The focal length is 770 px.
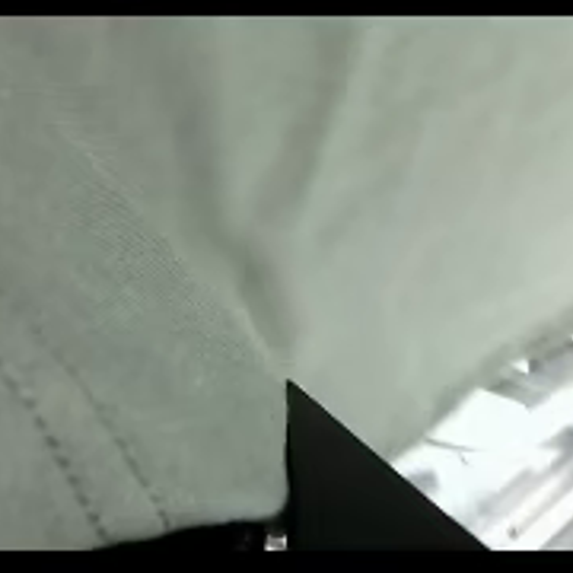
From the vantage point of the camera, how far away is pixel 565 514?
0.501 m

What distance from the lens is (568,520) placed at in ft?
1.707

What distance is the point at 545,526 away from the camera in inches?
19.20

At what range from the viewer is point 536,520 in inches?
18.32
